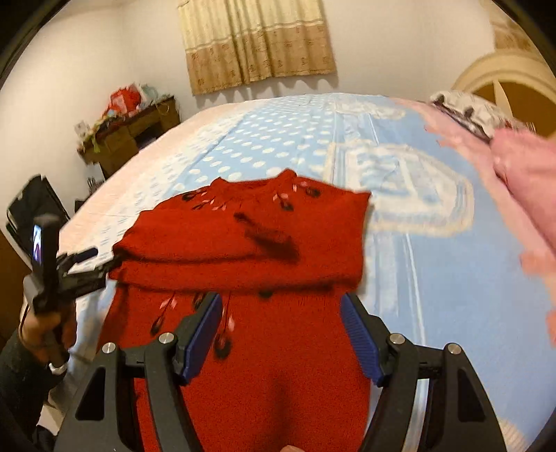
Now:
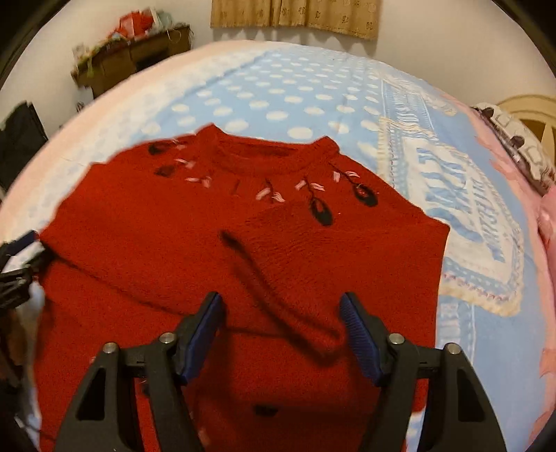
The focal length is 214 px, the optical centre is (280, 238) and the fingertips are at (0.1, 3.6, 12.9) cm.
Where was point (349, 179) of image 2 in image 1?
[302, 187]
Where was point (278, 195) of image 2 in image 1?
[263, 205]
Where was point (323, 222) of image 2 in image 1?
[288, 210]
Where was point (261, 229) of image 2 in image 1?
[255, 220]
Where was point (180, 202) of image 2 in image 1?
[210, 217]
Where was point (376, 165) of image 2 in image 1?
[322, 175]
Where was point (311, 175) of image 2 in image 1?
[280, 190]
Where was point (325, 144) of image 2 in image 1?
[287, 173]
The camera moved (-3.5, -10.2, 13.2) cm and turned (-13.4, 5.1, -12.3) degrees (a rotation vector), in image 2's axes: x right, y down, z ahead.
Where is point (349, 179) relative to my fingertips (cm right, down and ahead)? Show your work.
Match in image 1: (302, 187)
Lens distortion: too large to triangulate
Depth by eye ~ 19.8 cm
Right of the camera ~ 6.8 cm
Down from the camera ~ -5.9 cm
From the fingertips = (right, down, depth) - fingertips = (6.8, -5.9, 19.8) - (0.1, 3.6, 12.9) = (6.7, -9.5, 6.9) cm
Between the fingers? no
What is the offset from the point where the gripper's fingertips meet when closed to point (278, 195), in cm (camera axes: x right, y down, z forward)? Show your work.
Match in image 1: (263, 205)
Lens distortion: small
Corrected for the turn = (263, 205) rotated by (13.4, -5.1, 12.3) degrees = (256, 145)
Shift in y = 145 - 195 = -50 px
Pixels from centre = 145 - 238 = -93 px
Depth = (focal length * move down - pixels from centre * move ahead) / shift = (214 * (-10.2) - (-93) * 13.2) / (-50) = (-2182.8 - (-1227.6)) / (-50) = -955.2 / (-50) = 19.1 cm
Right of the camera = (x - centre x) * depth / focal length = (278 - 280) * 19.1 / 214 = -0.2 cm
Down from the camera = (y - centre y) * depth / focal length = (195 - 238) * 19.1 / 214 = -3.8 cm
From the fingertips = (right, down, depth) - fingertips = (-0.2, -3.8, 19.1) - (0.1, 3.6, 12.9) = (-0.3, -7.4, 6.2) cm
Between the fingers? no
